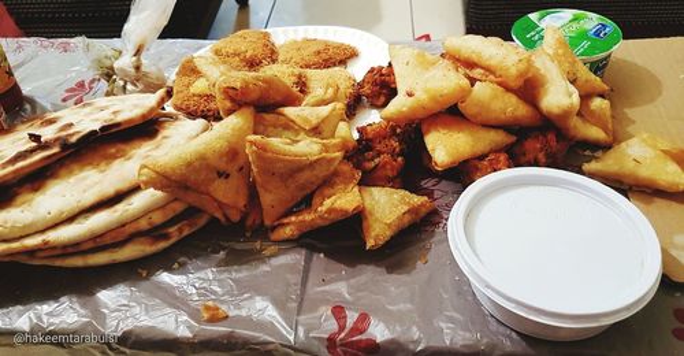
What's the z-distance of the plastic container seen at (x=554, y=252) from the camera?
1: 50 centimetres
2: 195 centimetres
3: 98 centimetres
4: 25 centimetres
1

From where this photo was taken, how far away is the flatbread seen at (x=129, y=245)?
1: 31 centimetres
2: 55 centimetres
2

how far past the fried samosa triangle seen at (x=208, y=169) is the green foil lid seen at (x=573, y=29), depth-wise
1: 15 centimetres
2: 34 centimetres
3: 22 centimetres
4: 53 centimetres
1

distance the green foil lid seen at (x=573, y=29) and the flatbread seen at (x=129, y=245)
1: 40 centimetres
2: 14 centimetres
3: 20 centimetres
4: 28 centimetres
1

